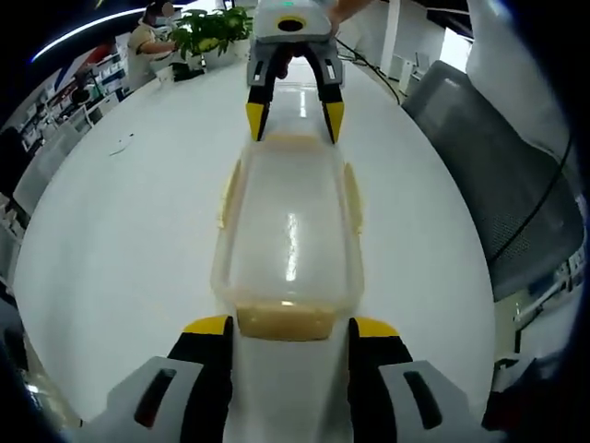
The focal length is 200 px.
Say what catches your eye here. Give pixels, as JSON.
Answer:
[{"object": "white table", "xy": [120, 249]}, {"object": "grey chair", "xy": [498, 175]}, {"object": "potted plant", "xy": [214, 29]}]

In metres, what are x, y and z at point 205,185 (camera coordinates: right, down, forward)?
(-0.091, -0.047, 0.190)

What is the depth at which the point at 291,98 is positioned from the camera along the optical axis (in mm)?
308

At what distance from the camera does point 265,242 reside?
6.16 inches

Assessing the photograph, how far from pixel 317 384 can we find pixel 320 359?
1.9 cm

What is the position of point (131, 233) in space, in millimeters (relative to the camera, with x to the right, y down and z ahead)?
(-173, 5, 159)

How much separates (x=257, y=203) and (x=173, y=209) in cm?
9.0

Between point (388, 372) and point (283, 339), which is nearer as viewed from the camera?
point (388, 372)

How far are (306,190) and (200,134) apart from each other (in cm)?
19.4

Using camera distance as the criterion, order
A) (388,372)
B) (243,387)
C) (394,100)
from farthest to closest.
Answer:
1. (394,100)
2. (243,387)
3. (388,372)

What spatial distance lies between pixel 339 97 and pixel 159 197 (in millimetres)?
229

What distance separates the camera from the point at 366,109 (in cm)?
29.7

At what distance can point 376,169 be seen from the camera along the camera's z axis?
20.5 centimetres

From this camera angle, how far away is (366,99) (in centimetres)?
32.9

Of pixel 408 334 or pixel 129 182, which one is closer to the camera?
pixel 408 334

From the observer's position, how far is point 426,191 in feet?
0.629

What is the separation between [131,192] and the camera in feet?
0.623

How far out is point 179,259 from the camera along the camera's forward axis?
0.147 meters
